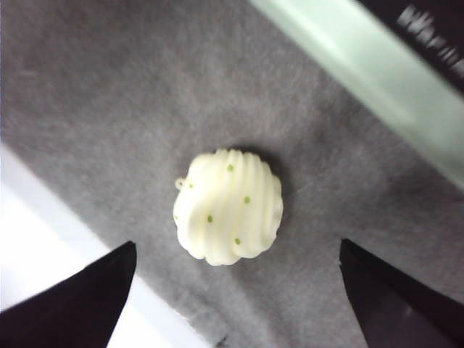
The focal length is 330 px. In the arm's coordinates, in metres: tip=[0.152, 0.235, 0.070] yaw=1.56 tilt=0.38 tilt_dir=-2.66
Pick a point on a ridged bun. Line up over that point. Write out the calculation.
Ridged bun: at (228, 206)
Where the gripper would land: (250, 235)
Gap right in the picture ≈ -0.010 m
Gap up in the picture ≈ 0.014 m
Picture right, in the arm's axes = (cos(yaw), sin(yaw)) = (cos(1.56), sin(1.56)) = (0.011, 1.000)
Picture up, in the arm's axes = (-sin(yaw), cos(yaw)) = (-1.000, 0.011)
Move = gap right · picture right + gap up · picture up = -0.010 · (0.011, 1.000) + 0.014 · (-1.000, 0.011) = (-0.014, -0.010) m
Goal = tip + move = (0.152, 0.235) + (-0.014, -0.010) = (0.138, 0.225) m
Distance to move = √((-0.014)² + (-0.010)²) = 0.017 m
Already lined up (within 0.02 m)? 0.017 < 0.02, so yes
